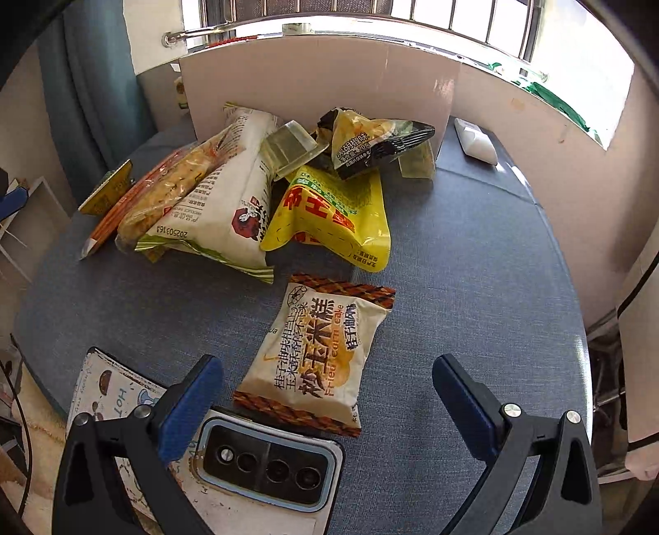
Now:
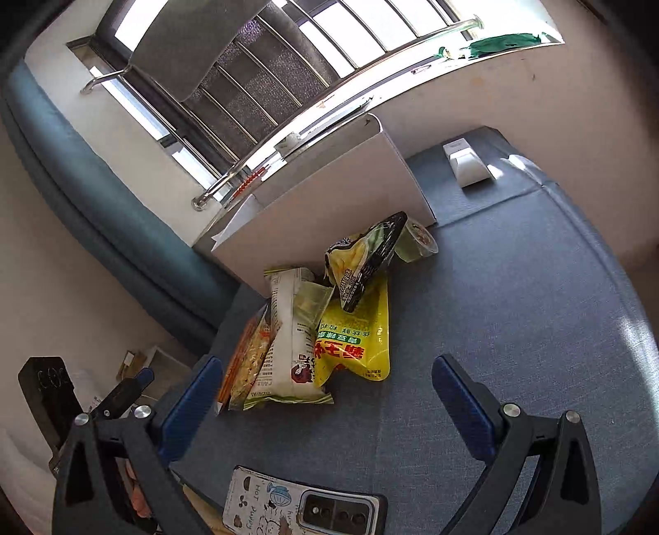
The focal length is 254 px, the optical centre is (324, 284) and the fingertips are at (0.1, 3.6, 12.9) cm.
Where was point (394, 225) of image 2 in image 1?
[427, 131]
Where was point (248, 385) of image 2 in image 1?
[160, 211]
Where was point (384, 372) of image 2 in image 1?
[380, 263]
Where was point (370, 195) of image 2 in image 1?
[397, 96]
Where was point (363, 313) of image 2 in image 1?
[345, 191]
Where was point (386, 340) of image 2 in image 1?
[386, 229]
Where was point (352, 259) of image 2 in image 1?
[373, 128]
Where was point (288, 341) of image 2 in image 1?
[244, 174]
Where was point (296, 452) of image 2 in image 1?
[192, 347]
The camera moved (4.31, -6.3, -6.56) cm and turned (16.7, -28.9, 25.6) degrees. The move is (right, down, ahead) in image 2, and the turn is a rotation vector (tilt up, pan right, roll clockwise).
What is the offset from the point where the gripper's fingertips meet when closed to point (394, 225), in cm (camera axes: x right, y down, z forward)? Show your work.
Same point in image 1: (427, 131)
Lens distortion: large, but it mostly cancels out here
Without the rotation = (427, 131) rotated by (-16.7, 28.9, -25.6) degrees = (503, 127)
Parallax in x = 503 - 394 = 109 px
Pixels from centre = 503 - 324 = 179 px
Depth = (focal length * move right - pixels from centre * move ahead) / parallax = (254 * 4.31 - 179 * (-6.56)) / 109 = (1094.74 - (-1174.24)) / 109 = 2268.98 / 109 = 20.8 cm
Right of the camera ≈ 6.0 cm
Down from the camera ≈ -5.1 cm
From the fingertips = (right, down, depth) - fingertips = (6.0, -5.1, 20.8) - (0.1, 3.6, 12.9) = (5.9, -8.7, 7.9) cm
Between the fingers? no
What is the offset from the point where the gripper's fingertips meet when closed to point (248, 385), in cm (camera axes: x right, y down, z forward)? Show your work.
Same point in image 1: (160, 211)
Lens distortion: too large to triangulate
Estimated depth ≈ 20.1 cm
Right of the camera ≈ -6.6 cm
Down from the camera ≈ 8.8 cm
From the fingertips = (right, down, depth) - fingertips = (-6.6, 8.8, 20.1) - (0.1, 3.6, 12.9) = (-6.7, 5.2, 7.2) cm
Between the fingers? no
